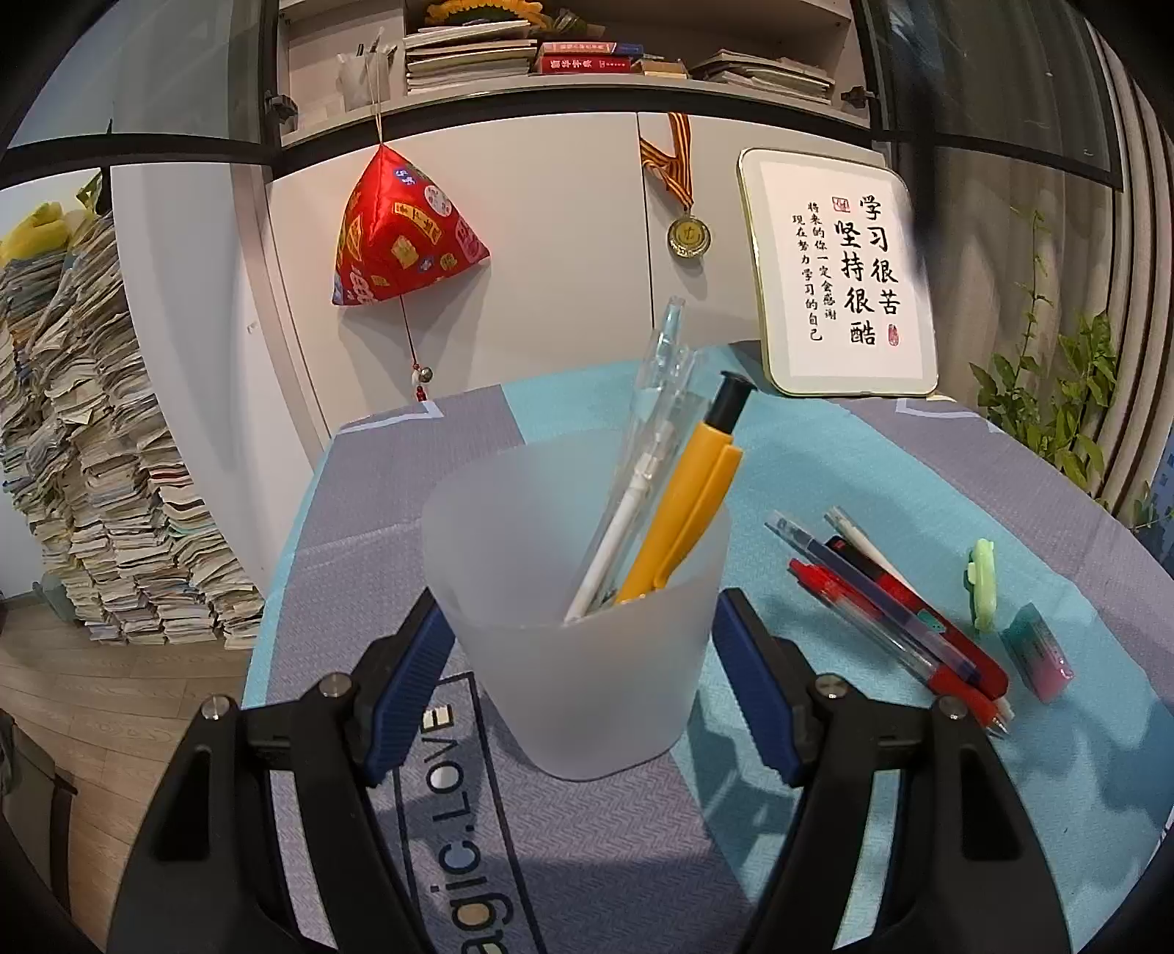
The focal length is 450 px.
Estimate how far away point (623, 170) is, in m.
0.511
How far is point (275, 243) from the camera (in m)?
0.433
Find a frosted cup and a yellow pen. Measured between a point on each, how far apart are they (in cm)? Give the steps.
Frosted cup: at (593, 697), depth: about 9.1 cm
Yellow pen: at (706, 468), depth: about 9.6 cm
Gap across the image: about 5.6 cm
Depth gap = 9.6 - 9.1 = 0.5 cm
Total distance = sqrt(gap across the image^2 + depth gap^2) = sqrt(5.6^2 + 0.5^2) = 5.6 cm
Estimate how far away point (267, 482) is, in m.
0.547
